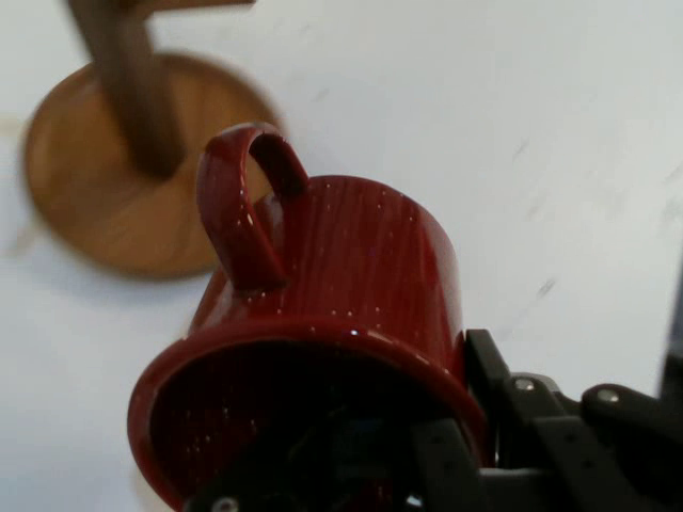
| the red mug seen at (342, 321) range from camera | 12.6 centimetres |
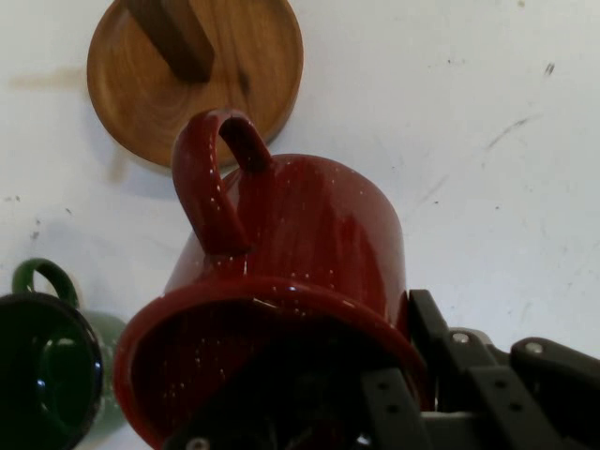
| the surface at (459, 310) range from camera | 34.5 centimetres |
